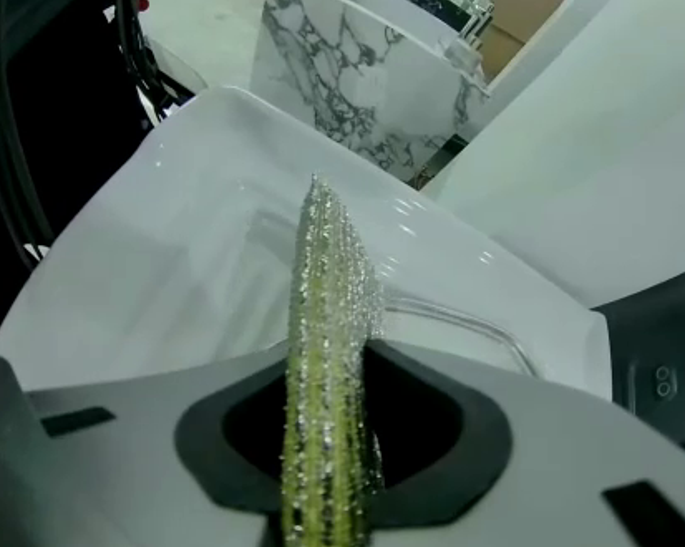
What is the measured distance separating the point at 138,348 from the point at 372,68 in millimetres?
514

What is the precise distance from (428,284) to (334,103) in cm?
47.1

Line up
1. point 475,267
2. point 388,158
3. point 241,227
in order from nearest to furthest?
1. point 241,227
2. point 475,267
3. point 388,158

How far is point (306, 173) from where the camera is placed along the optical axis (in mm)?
157

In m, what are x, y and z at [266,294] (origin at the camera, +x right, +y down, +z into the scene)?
(-0.044, 0.013, 0.143)

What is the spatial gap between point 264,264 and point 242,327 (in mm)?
38

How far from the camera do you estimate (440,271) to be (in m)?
0.179

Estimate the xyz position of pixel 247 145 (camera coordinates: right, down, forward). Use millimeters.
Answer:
(-64, -83, 145)

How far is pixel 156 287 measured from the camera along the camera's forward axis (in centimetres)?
11.7

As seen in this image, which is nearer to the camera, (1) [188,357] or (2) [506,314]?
(1) [188,357]

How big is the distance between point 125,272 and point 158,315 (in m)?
0.028

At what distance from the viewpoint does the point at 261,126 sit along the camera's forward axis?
0.484 ft

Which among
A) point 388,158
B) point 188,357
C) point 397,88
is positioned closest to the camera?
point 188,357

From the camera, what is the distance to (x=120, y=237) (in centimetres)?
10.8

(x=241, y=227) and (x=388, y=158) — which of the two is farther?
(x=388, y=158)

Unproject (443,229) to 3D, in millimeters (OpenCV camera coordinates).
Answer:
(79, -32, 183)

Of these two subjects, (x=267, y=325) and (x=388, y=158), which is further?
(x=388, y=158)

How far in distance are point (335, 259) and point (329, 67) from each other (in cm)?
48.8

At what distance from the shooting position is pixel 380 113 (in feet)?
1.453

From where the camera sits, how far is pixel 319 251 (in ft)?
0.308

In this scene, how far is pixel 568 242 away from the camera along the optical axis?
22.1cm

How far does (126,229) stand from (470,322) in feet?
0.761

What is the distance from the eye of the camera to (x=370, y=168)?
168 millimetres
